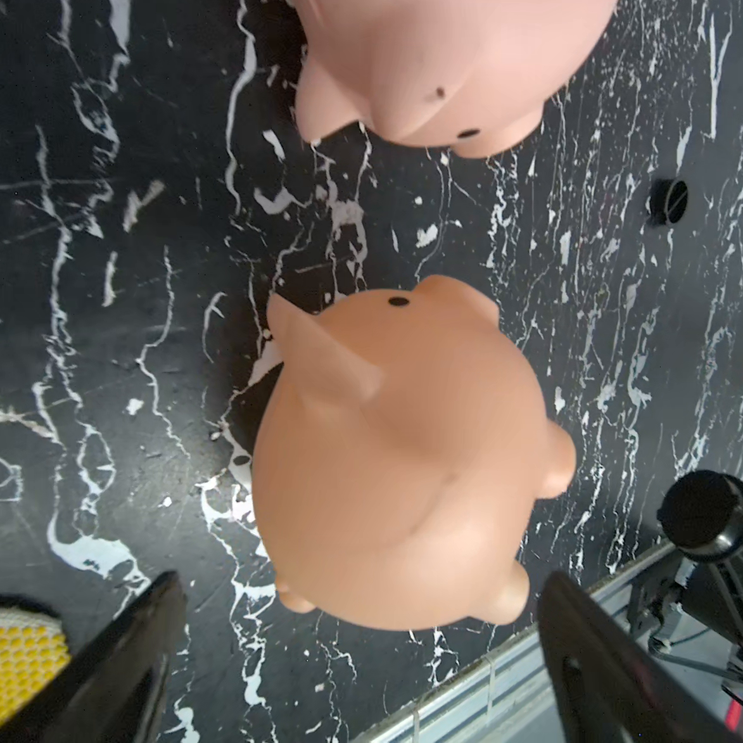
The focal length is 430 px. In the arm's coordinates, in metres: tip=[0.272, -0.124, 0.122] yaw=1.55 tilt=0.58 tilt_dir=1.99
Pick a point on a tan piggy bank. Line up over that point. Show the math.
Tan piggy bank: at (396, 457)
Going straight down, the gripper lands at: (303, 512)
Gap right in the image ~ 0.022 m
Gap up in the image ~ 0.018 m
Image right, in the arm's axes = (cos(yaw), sin(yaw)) = (cos(1.55), sin(1.55)) = (0.021, 1.000)
Image up, in the arm's axes = (-sin(yaw), cos(yaw)) = (-1.000, 0.021)
Move = gap right * image right + gap up * image up = 0.022 * (0.021, 1.000) + 0.018 * (-1.000, 0.021) = (-0.018, 0.022) m
Target = tip + move = (0.272, -0.124) + (-0.018, 0.022) = (0.254, -0.102) m
Distance to move = sqrt((-0.018)**2 + 0.022**2) = 0.028 m
Lined up before the move (within 0.02 m)? 0.028 >= 0.02, so no
